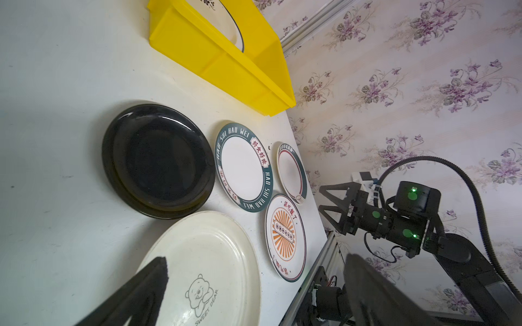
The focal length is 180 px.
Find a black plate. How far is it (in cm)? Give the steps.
Pixel: (156, 152)
Edge pixels: (121, 197), (196, 126)
Size in pixels = √((196 - 121)² + (197 - 126)²) = 103 px
Physical size ≈ 14.2 cm
Distance = focal length · physical size / size in pixels = 180 · 14.2 / 103 = 24.8 cm
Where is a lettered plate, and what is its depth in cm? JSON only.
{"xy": [283, 223], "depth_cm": 45.0}
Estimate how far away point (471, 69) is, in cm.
51.4
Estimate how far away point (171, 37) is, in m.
0.286
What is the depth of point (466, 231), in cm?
54.4
